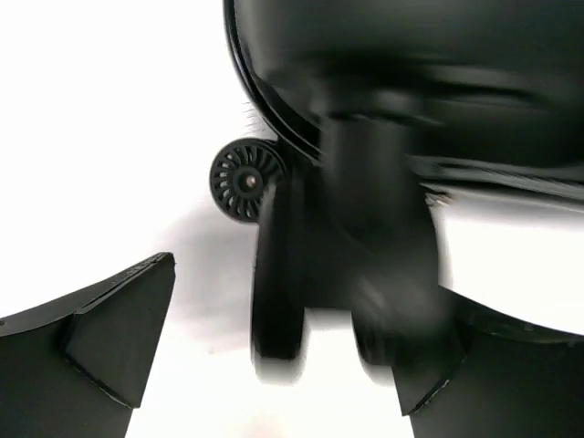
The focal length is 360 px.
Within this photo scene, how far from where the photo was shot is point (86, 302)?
90 millimetres

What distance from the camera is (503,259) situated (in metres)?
0.29

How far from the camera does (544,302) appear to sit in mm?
305

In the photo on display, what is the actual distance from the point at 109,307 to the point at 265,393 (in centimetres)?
23.8

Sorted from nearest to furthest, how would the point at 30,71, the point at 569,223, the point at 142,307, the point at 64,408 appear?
the point at 64,408 → the point at 142,307 → the point at 30,71 → the point at 569,223

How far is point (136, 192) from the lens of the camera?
0.25 meters

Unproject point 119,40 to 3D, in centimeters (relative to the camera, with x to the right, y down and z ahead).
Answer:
(-11.1, -12.0, 23.1)

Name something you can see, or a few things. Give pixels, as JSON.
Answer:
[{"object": "spoked wheel", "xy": [245, 180]}]

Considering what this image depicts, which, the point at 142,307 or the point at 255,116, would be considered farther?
the point at 255,116

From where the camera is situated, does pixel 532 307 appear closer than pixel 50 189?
No

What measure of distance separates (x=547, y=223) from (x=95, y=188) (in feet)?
1.16

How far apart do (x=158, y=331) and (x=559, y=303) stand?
33.8 centimetres

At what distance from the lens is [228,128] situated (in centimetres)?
24.8

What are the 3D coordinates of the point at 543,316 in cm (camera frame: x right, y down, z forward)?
(22.6, 8.3, 30.8)

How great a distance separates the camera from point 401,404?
0.370ft

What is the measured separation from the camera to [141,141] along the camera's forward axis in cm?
24.5

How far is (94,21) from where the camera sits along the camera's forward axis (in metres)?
0.23

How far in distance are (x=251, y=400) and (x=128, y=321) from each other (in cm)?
22.7
